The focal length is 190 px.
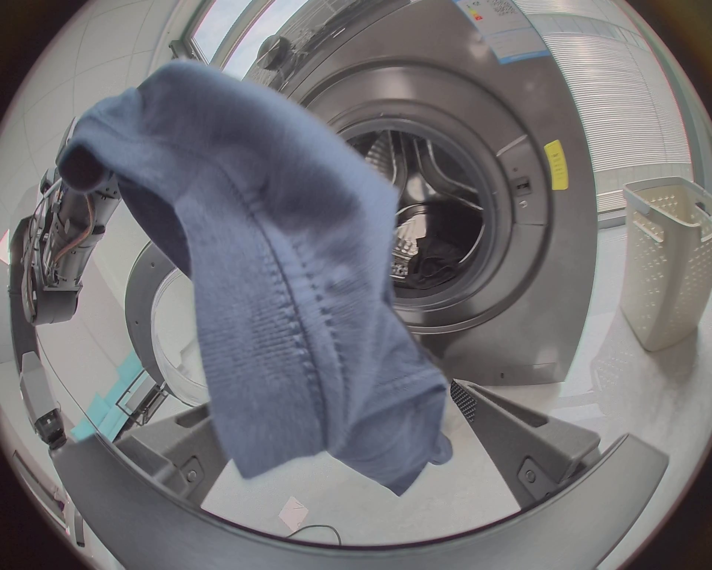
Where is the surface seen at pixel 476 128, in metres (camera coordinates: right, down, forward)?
(0.132, -0.171, 0.153)

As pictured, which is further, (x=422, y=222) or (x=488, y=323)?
(x=422, y=222)

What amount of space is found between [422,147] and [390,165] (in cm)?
10.1

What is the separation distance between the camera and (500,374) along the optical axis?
0.354 m

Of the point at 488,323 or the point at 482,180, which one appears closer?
the point at 482,180

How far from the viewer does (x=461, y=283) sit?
0.285m

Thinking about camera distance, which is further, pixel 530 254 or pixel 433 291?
pixel 433 291

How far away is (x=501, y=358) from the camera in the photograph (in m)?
0.325

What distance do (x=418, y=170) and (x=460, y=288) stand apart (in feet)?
1.091

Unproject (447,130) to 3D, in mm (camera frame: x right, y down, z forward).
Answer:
(103, -174, 168)

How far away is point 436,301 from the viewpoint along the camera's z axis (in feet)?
1.090

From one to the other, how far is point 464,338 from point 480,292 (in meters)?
0.119

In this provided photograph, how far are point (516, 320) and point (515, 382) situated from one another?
0.221 meters

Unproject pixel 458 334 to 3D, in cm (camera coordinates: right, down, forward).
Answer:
(20.1, 9.9, 34.6)

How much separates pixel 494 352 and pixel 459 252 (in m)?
0.218

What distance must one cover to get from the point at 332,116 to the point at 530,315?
0.423 m

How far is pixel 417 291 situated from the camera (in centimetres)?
36.8

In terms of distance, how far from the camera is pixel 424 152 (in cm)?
40.6

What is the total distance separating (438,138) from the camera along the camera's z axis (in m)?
0.178

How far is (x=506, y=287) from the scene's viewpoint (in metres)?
0.248

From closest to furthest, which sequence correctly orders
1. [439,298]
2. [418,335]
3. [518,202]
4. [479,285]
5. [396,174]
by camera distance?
[518,202], [479,285], [439,298], [418,335], [396,174]

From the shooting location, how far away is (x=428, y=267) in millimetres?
373

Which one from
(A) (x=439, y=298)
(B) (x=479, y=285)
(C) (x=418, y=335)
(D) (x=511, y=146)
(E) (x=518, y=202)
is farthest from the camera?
(C) (x=418, y=335)
